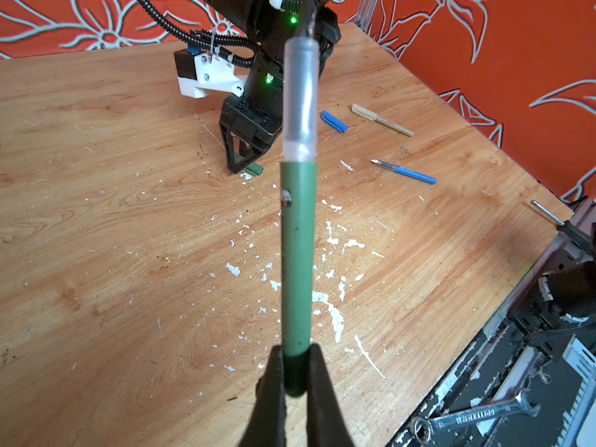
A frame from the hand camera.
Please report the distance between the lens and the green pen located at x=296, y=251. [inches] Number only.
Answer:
3.3
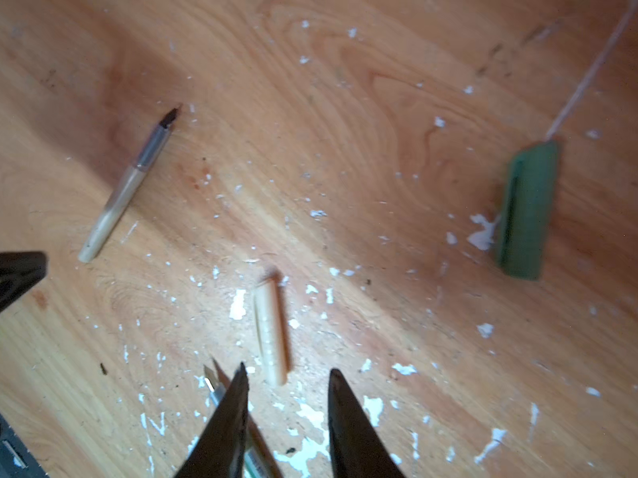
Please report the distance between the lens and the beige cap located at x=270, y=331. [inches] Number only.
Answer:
6.1
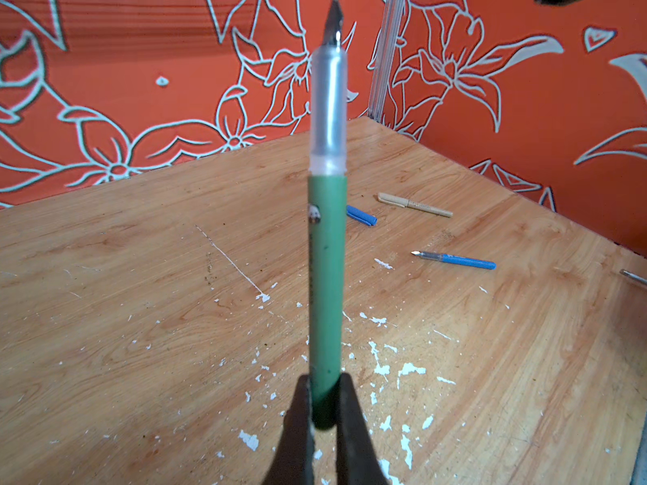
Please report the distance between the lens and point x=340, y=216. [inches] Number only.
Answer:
3.3
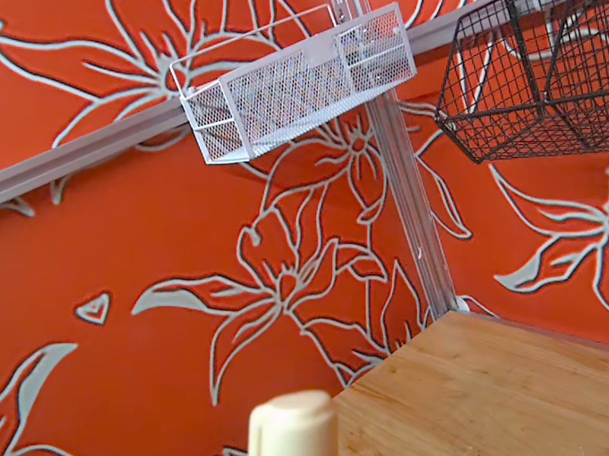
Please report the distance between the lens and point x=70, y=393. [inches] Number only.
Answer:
25.0
